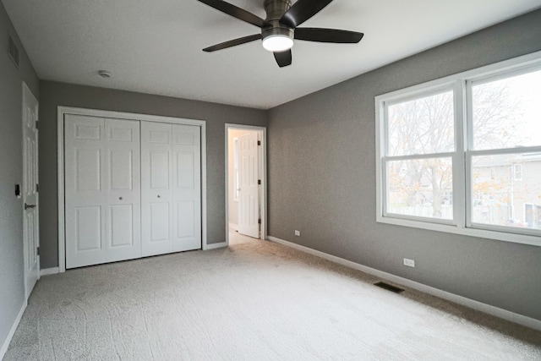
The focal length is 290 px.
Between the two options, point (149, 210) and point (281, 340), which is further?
point (149, 210)

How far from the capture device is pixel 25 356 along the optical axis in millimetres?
2025

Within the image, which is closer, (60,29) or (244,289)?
(60,29)

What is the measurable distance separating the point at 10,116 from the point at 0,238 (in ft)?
3.35

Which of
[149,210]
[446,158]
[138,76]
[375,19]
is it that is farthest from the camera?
[149,210]

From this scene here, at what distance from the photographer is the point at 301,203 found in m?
4.86

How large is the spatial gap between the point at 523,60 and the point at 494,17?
1.43 feet

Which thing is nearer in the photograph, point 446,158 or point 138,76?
point 446,158

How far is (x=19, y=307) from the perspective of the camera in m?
2.56

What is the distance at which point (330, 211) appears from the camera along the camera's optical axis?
4258mm

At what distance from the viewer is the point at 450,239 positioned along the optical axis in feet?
9.51

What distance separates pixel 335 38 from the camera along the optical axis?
7.44 feet

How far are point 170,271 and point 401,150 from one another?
327 centimetres

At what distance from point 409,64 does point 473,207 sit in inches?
65.6

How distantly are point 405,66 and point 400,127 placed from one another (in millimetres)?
678

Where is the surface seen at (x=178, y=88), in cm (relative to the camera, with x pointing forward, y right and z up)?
(424, -134, 135)

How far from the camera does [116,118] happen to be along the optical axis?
168 inches

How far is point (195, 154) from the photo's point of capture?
4926 millimetres

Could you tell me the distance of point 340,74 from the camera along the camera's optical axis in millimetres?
3789

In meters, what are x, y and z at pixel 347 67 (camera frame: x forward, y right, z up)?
(3.52, 0.94, 1.37)

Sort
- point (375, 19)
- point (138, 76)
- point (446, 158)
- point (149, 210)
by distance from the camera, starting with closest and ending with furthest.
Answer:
point (375, 19), point (446, 158), point (138, 76), point (149, 210)

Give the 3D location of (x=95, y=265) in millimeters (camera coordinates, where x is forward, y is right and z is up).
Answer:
(4121, -2490, -1200)

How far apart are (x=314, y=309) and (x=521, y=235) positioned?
6.13 ft
